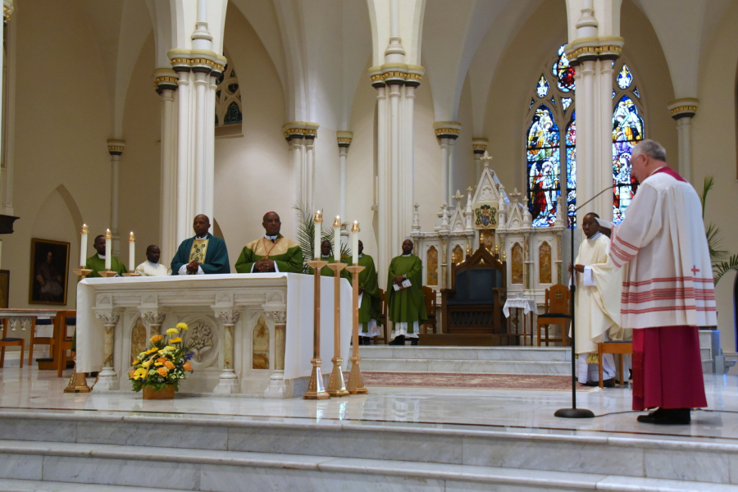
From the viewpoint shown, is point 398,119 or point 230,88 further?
point 230,88

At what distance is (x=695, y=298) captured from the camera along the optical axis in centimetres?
519

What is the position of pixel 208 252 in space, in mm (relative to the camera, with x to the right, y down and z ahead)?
(-1546, 59, 8039)

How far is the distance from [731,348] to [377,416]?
13.7 metres

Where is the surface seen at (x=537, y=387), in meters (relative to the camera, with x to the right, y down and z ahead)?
(1.71, 1.43, 8.44)

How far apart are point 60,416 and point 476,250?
382 inches

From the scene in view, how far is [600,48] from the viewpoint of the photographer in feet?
42.7

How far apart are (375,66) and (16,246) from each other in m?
9.21

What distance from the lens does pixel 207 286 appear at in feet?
23.7

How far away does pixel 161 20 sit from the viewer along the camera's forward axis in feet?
49.2

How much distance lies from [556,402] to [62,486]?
3.76 metres

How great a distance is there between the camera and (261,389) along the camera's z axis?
7172 mm

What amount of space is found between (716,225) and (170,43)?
11577mm

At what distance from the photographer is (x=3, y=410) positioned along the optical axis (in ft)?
19.6

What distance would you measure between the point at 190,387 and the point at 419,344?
22.0 ft

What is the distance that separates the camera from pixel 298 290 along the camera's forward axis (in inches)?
279

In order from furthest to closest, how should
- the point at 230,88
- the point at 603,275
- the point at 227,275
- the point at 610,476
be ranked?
the point at 230,88 → the point at 603,275 → the point at 227,275 → the point at 610,476

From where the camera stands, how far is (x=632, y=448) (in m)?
4.41

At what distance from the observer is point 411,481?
456cm

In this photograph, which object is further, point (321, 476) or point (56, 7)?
point (56, 7)

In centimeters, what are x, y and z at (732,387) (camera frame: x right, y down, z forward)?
(367, 143, 841)

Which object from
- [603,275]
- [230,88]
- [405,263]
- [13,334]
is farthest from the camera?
[230,88]

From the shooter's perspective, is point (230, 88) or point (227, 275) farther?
point (230, 88)
